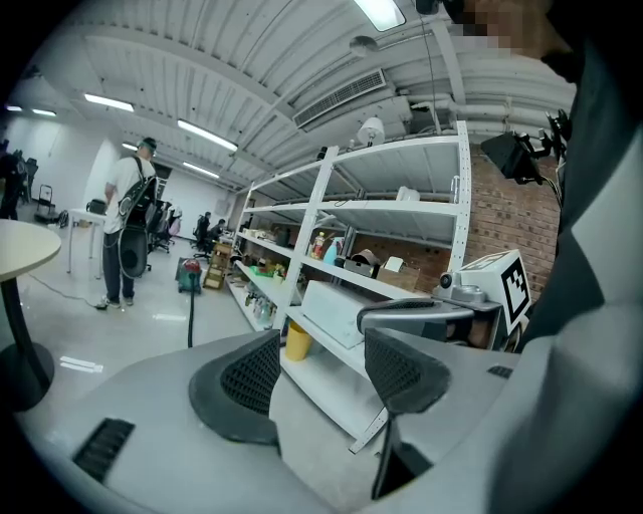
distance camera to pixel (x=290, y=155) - 118.3 inches
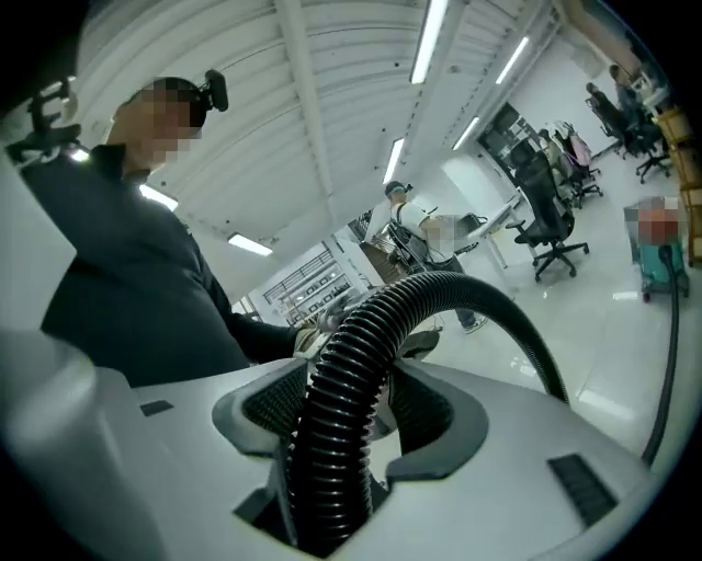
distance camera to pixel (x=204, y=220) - 76.1 inches
